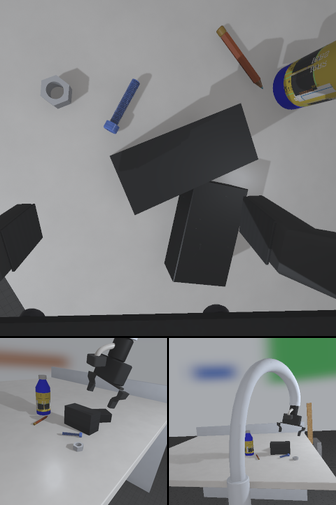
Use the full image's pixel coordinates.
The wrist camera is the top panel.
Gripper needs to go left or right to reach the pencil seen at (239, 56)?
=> Right for the pencil seen at (239, 56).
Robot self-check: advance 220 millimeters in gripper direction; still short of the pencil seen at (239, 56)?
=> No
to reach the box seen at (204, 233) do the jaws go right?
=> Yes
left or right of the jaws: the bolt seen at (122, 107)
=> Left, that's it.
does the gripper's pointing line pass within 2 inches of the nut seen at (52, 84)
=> No
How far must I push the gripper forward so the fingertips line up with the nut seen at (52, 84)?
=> Looks like 114 millimeters.
